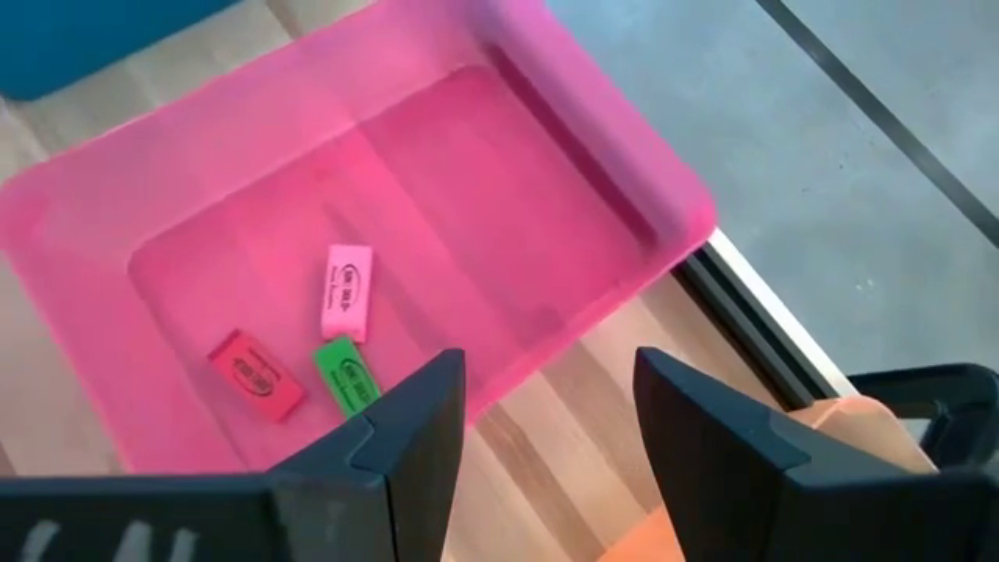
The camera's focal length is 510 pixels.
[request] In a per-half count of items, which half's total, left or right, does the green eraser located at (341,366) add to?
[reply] left
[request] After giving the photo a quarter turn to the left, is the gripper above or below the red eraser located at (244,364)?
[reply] above
